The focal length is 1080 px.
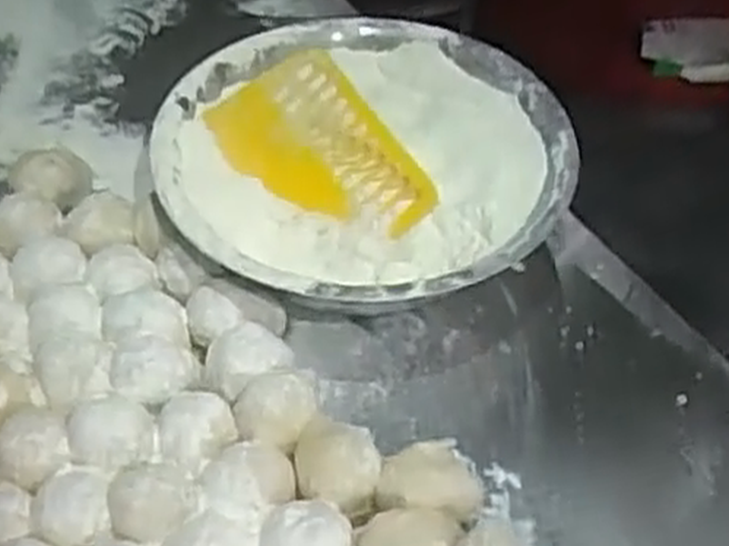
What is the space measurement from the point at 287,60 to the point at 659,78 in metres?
1.558

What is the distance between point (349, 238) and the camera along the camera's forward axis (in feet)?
2.387

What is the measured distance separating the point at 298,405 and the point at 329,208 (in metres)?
0.176

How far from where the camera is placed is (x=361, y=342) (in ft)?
2.369

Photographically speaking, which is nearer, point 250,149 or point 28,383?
point 28,383

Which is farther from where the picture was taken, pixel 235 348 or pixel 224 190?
pixel 224 190

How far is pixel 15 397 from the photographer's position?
2.066ft

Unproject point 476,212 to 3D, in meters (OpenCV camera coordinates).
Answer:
(0.071, -0.038, 0.691)

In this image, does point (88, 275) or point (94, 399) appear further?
point (88, 275)

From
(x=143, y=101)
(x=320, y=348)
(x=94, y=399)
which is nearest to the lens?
(x=94, y=399)

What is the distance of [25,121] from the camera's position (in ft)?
2.876

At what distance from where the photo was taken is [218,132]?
0.759m

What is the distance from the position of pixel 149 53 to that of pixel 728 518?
1.965ft

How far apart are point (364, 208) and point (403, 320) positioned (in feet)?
0.266

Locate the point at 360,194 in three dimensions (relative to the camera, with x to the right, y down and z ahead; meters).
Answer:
(-0.003, -0.053, 0.741)

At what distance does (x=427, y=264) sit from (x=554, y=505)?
17.4cm

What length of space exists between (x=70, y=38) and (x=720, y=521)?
0.649m

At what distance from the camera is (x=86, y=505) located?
1.879 feet

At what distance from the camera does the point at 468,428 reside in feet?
2.205

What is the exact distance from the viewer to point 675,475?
65.6cm

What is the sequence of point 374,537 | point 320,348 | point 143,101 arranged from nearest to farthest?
point 374,537
point 320,348
point 143,101

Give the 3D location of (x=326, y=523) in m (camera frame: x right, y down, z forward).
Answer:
(-0.020, 0.132, 0.566)

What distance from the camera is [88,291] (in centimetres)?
69.3
